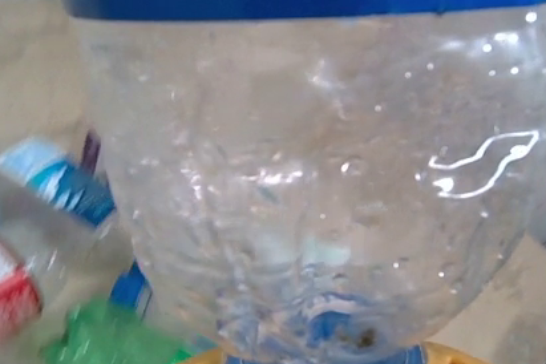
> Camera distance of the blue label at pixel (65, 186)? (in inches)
Somewhere near 14.5 in.
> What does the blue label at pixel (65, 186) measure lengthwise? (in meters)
Approximately 0.060 m.
